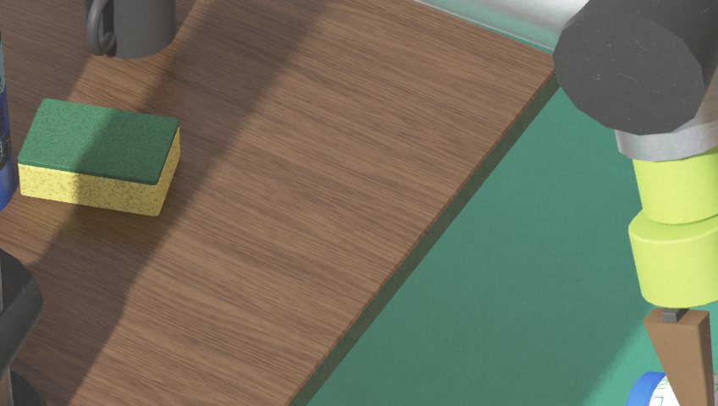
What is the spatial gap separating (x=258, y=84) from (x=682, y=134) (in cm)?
73.8

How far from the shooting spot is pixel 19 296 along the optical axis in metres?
1.829

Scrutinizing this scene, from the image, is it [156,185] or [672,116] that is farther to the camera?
[156,185]

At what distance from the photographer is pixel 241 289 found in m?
2.039

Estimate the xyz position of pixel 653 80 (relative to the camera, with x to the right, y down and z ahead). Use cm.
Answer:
(15.9, -6.6, 148.5)

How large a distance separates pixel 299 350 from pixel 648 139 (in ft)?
1.777

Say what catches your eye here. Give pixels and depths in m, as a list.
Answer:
- mug (129, 26): 2.194 m

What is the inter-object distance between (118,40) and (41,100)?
110 mm

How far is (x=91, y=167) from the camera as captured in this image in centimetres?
207.0

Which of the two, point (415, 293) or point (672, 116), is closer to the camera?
point (672, 116)

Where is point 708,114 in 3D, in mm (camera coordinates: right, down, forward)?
(193, -49, 1513)

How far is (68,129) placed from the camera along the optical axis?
2099 millimetres

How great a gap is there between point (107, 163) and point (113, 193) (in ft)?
0.078

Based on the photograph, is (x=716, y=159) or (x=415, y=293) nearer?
(x=716, y=159)

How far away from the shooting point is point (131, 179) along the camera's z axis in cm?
206.6

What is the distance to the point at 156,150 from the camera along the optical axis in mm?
2085

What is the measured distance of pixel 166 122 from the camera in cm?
210.8

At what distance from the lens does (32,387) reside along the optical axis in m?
1.920
